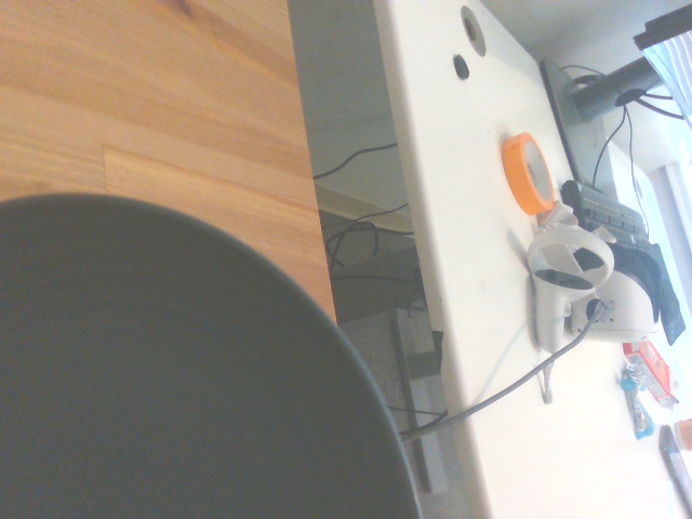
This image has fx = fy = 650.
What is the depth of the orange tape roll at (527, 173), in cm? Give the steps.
Real size ≈ 10.4 cm
Edge pixels: (515, 136), (541, 213)
Size in the image = √((541 − 515)² + (213 − 136)²) = 81 px
Depth = focal length × real size ÷ size in the image = 650 × 10.4 ÷ 81 = 83.5 cm
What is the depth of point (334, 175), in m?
1.492
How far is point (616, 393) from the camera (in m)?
0.966
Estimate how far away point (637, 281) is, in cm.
80.3
